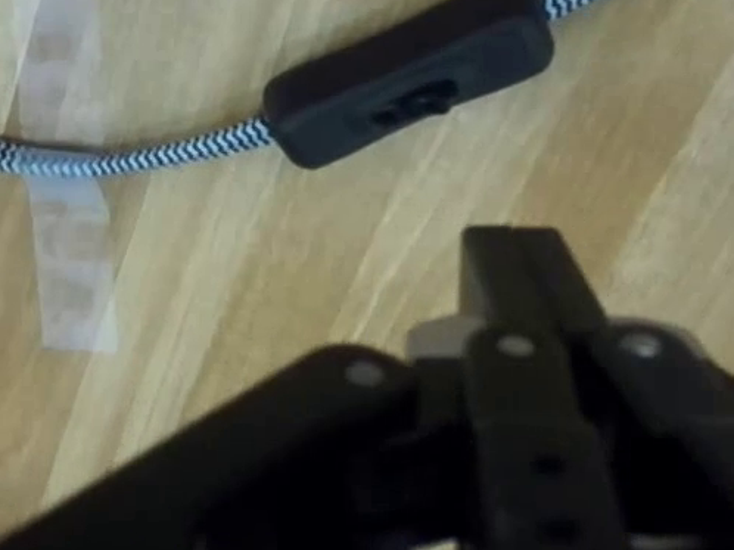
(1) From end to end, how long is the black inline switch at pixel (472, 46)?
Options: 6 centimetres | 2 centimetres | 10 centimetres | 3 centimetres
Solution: 6 centimetres
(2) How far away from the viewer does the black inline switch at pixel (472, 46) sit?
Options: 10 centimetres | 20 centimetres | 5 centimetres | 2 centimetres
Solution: 20 centimetres
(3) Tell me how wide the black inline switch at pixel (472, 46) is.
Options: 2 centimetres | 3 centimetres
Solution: 2 centimetres
